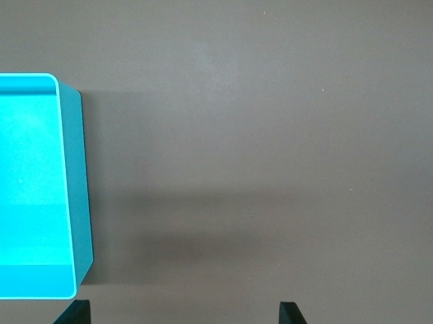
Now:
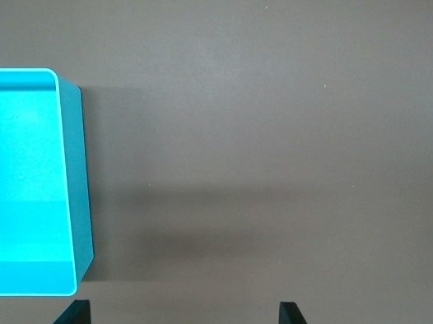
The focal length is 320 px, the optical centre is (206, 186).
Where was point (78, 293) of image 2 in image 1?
[78, 295]
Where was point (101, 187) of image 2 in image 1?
[101, 190]
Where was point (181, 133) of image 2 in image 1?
[180, 137]
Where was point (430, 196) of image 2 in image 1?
[429, 199]
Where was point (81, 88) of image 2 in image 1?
[81, 92]
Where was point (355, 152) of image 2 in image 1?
[353, 155]
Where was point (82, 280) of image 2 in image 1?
[82, 283]
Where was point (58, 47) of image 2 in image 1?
[58, 52]
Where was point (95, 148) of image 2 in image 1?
[95, 152]
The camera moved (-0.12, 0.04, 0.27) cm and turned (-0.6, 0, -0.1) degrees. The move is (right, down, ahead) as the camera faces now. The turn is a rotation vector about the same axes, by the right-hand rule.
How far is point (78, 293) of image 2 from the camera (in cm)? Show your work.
Same point in image 1: (78, 295)
Lens distortion: small
Corrected for the turn = (78, 295) rotated by (0.6, 0, 0.1) degrees = (78, 291)
Shift in y = 291 − 293 = -2 px, too small to triangulate
Estimated depth ≈ 58.2 cm
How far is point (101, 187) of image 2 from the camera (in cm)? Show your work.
Same point in image 1: (101, 190)
Lens distortion: small
Corrected for the turn = (101, 190) rotated by (0.6, 0, 0.1) degrees = (101, 186)
Shift in y = 186 − 187 = -1 px, too small to triangulate
Estimated depth ≈ 54.3 cm
